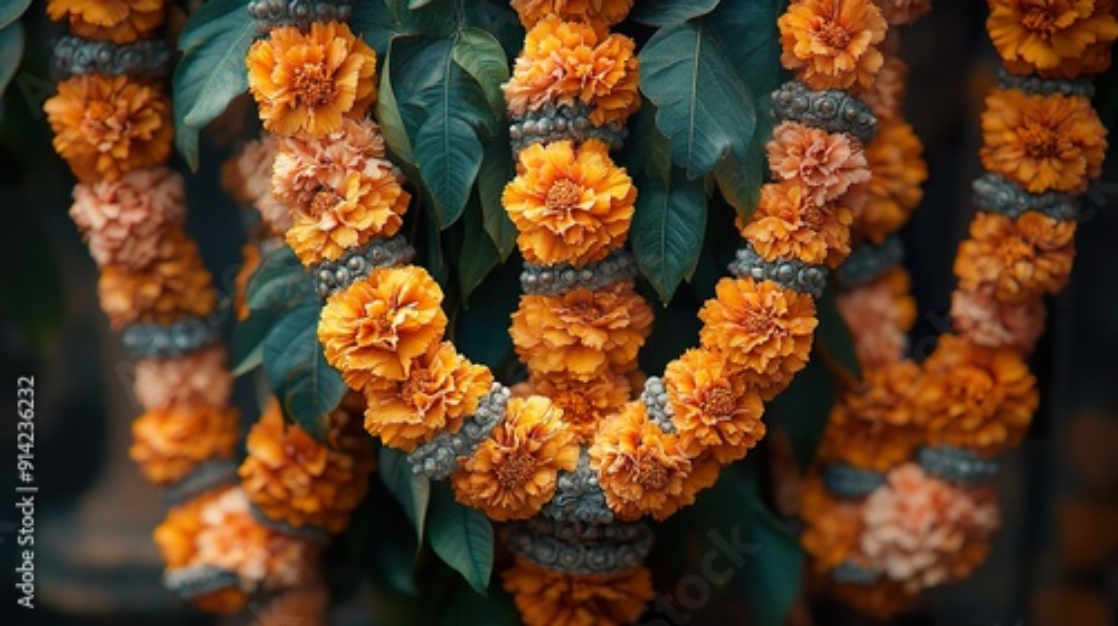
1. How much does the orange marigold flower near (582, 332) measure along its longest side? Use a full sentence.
The length of the orange marigold flower near (582, 332) is about 0.059 m.
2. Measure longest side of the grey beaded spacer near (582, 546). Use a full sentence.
Taking its longest dimension, the grey beaded spacer near (582, 546) measures about 0.065 m.
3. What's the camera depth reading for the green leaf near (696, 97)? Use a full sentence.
The distance between the lens and the green leaf near (696, 97) is 0.853 m.
